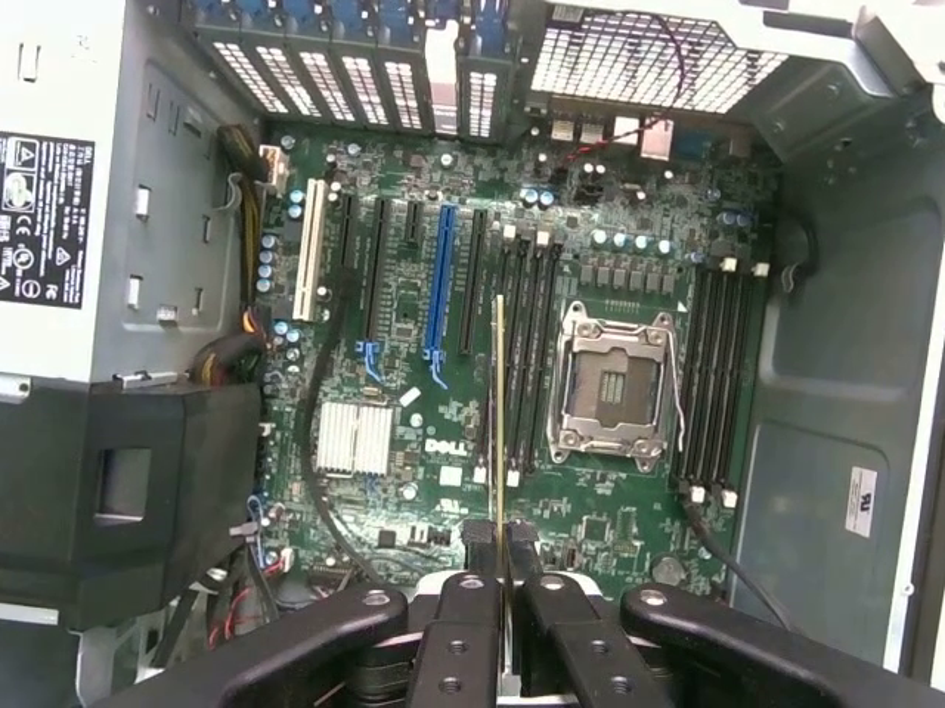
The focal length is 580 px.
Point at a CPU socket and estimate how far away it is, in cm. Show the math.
Pixel: (614, 368)
Edge pixels: (605, 453), (622, 322)
Size in pixels = √((622 − 605)² + (453 − 322)²) = 132 px
Real size ≈ 8.4 cm
Depth = focal length × real size ÷ size in pixels = 580 × 8.4 ÷ 132 = 36.9 cm
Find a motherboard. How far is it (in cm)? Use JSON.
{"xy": [625, 258], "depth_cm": 36.8}
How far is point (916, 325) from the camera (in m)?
0.248
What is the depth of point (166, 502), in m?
0.252
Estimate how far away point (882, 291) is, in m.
0.272
